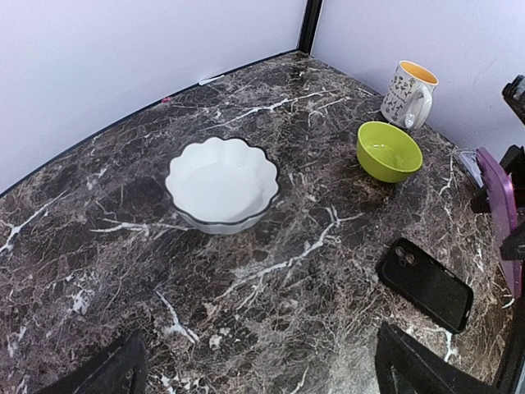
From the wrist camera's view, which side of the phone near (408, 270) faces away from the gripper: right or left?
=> right
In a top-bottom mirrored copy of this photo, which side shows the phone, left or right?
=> right
